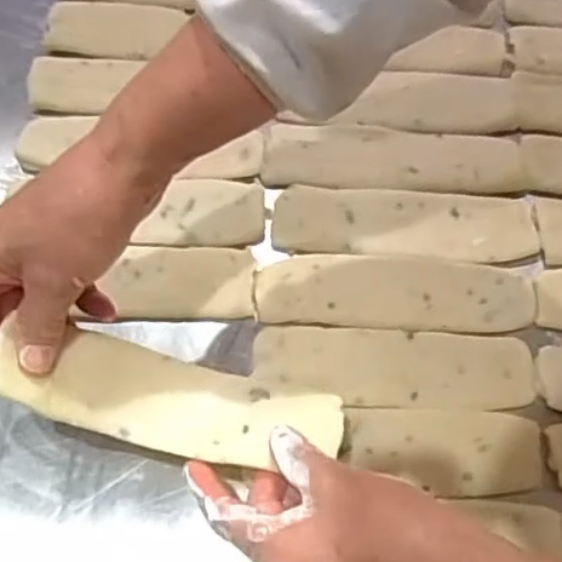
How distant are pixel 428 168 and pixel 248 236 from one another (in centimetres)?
14.7

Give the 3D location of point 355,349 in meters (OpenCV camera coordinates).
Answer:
(0.051, 0.046, 0.504)

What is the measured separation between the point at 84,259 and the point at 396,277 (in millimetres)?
238

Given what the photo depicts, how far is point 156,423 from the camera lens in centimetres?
42.3

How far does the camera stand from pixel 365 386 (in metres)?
0.492

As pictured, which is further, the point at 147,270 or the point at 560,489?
the point at 147,270

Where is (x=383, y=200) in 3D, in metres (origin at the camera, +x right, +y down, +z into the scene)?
(0.076, -0.060, 0.549)

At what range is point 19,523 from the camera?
1.549ft

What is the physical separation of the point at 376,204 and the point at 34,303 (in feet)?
0.871

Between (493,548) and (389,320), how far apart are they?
0.215 m

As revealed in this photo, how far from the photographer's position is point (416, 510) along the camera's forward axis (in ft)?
1.084

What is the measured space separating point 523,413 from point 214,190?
0.267 metres

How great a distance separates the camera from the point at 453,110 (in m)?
0.588

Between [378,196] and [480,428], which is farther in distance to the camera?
[378,196]

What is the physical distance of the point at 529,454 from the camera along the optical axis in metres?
0.470

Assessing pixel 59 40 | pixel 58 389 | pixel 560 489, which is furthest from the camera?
pixel 59 40

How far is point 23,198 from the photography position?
1.200ft

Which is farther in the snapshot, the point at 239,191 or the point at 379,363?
the point at 239,191

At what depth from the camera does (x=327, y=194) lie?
55.2 centimetres

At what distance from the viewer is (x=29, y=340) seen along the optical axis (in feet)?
1.286

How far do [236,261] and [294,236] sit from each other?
0.046 m

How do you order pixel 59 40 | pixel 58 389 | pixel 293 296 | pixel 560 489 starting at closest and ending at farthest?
pixel 58 389 → pixel 560 489 → pixel 293 296 → pixel 59 40

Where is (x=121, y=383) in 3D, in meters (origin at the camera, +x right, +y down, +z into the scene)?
(-0.089, 0.057, 0.424)
